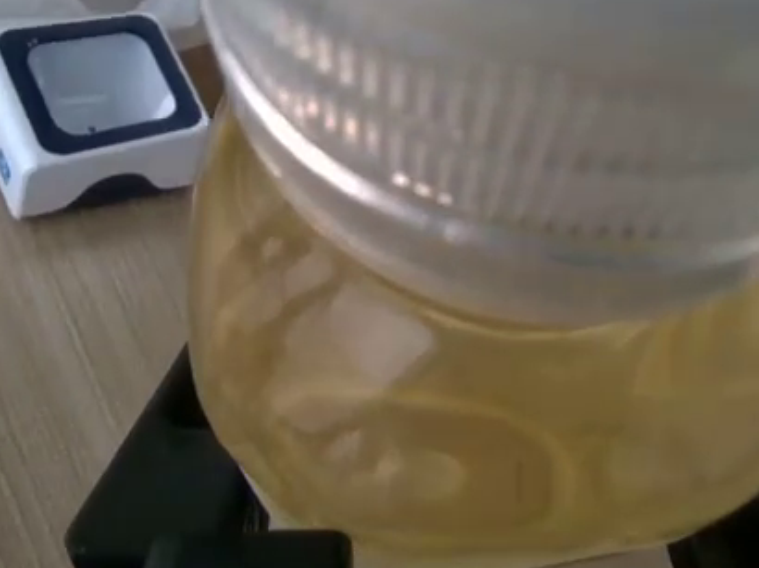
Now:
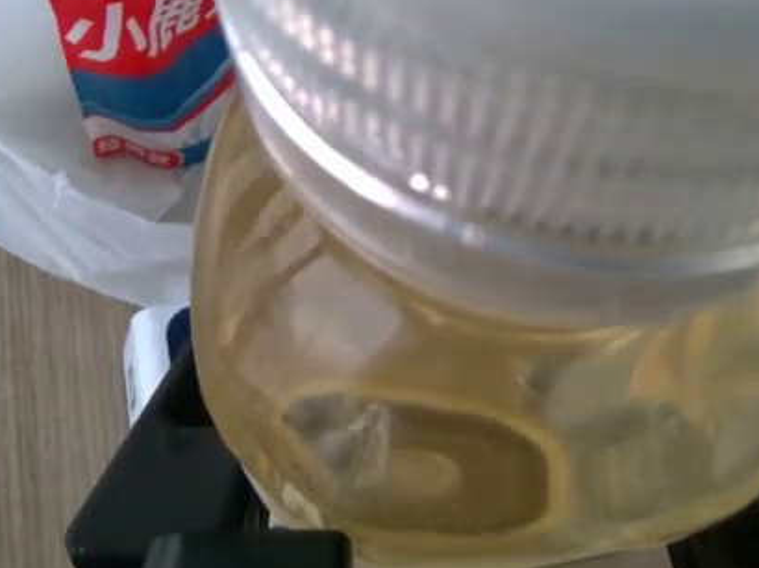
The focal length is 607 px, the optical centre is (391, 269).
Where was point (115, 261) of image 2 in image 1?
out of view
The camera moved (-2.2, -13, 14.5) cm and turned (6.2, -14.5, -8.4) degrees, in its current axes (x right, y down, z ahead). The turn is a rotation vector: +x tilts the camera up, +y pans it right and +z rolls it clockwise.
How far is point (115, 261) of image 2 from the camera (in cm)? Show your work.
Same point in image 1: out of view, so can't triangulate
Depth by eye ≈ 24.1 cm
